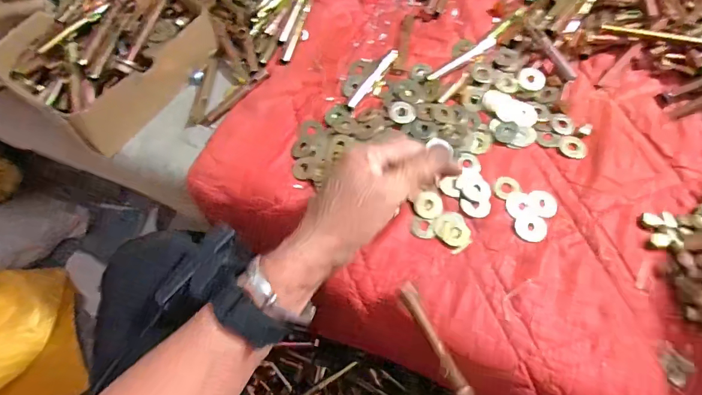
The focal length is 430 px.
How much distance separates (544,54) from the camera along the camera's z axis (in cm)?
46.2

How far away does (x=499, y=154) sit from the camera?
423 millimetres

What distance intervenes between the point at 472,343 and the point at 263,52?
15.07 inches

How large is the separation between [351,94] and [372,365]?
1.092ft

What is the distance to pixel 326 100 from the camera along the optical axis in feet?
1.531

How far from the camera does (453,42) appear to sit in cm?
48.6

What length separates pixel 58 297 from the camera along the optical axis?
77.4 centimetres

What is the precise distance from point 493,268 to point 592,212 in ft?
0.352

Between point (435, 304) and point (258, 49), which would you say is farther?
point (258, 49)

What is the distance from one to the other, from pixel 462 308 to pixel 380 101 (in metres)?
0.226

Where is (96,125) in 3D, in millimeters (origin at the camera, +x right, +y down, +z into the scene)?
(-255, -72, 434)

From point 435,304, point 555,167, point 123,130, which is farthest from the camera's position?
point 123,130

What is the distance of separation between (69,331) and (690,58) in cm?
97.1

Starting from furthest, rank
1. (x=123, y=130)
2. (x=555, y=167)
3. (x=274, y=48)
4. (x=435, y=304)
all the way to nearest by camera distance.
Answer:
1. (x=274, y=48)
2. (x=123, y=130)
3. (x=555, y=167)
4. (x=435, y=304)

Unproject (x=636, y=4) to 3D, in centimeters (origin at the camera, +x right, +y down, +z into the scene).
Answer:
(31.4, -21.2, 47.4)

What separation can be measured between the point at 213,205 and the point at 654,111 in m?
0.455

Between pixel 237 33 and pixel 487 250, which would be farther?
pixel 237 33

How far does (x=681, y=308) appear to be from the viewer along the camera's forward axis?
1.149 feet

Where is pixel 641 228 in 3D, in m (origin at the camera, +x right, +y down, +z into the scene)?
(0.258, 0.027, 0.383)

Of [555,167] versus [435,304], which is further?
[555,167]

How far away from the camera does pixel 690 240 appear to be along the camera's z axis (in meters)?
0.367

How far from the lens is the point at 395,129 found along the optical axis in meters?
0.434

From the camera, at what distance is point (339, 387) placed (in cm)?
52.9
